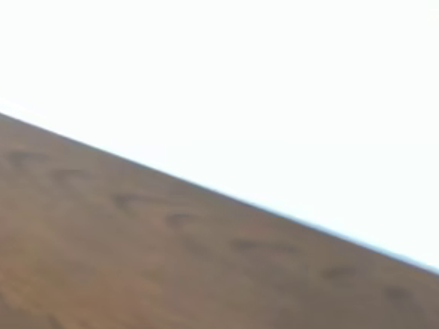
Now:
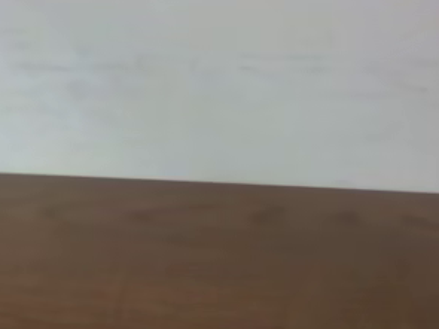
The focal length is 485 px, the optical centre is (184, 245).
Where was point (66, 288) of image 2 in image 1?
[178, 304]
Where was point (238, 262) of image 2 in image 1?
[302, 317]
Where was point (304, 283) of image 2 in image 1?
out of view
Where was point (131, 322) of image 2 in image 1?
out of view
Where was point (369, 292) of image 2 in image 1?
out of view
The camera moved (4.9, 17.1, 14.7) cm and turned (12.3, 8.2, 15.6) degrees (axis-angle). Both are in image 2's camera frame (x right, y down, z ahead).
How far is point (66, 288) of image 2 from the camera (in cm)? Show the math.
In image 1: (178, 304)
Lens distortion: small
Corrected for the turn = (178, 304) rotated by (-12.3, -8.2, -15.6) degrees = (138, 423)
Shift in y = 423 - 288 = 135 px
Pixels from centre = 423 - 245 = 178 px
Depth = (focal length × move down - pixels from centre × move ahead) / shift = (485 × 17.1 - 178 × 14.7) / 135 = (8293.5 - 2616.6) / 135 = 5676.9 / 135 = 42.1 cm
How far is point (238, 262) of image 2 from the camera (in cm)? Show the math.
In image 1: (302, 317)
Lens distortion: small
Corrected for the turn = (302, 317) rotated by (-12.3, -8.2, -15.6) degrees = (265, 397)
Shift in y = 397 - 262 = 135 px
Pixels from centre = 397 - 245 = 152 px
Depth = (focal length × move down - pixels from centre × move ahead) / shift = (485 × 17.1 - 152 × 14.7) / 135 = (8293.5 - 2234.4) / 135 = 6059.1 / 135 = 44.9 cm
